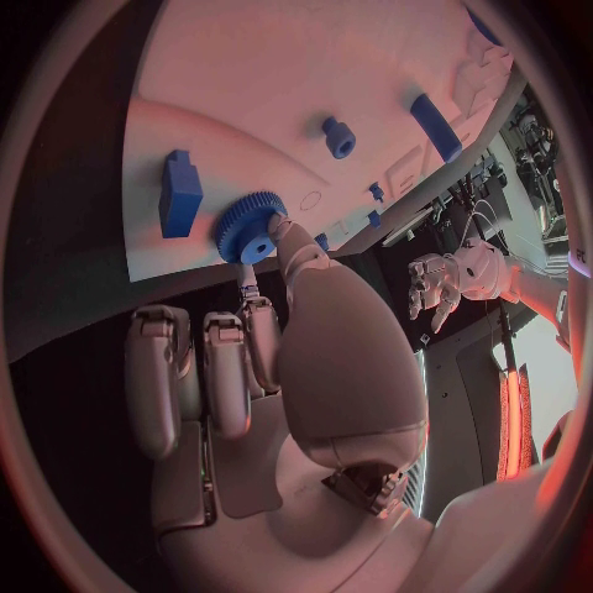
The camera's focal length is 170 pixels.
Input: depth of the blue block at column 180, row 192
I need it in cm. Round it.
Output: I'd say 5 cm.
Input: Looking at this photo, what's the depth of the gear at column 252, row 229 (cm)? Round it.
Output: Depth: 11 cm.
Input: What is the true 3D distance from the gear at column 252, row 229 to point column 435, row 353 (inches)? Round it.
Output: It comes to 111 in.
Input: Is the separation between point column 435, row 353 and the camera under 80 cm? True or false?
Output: false
